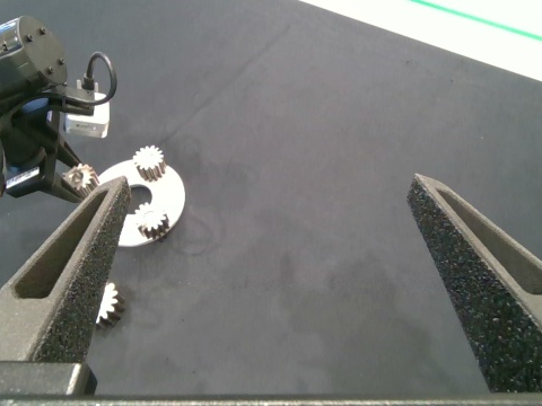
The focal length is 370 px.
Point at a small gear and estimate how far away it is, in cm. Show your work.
Pixel: (148, 159)
Opposite edges: (143, 148), (158, 178)
Apparent size = sqrt((158 - 143)^2 + (178 - 148)^2) = 34 px
True size ≈ 4.8 cm
Depth = focal length * true size / apparent size = 370 * 4.8 / 34 = 52.2 cm
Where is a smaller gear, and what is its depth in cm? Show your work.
Pixel: (113, 302)
Opposite edges: (106, 327), (117, 290)
Apparent size = sqrt((117 - 106)^2 + (327 - 290)^2) = 39 px
True size ≈ 4.4 cm
Depth = focal length * true size / apparent size = 370 * 4.4 / 39 = 41.7 cm
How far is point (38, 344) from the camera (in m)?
0.07
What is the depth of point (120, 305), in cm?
42.8
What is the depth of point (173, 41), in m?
0.70
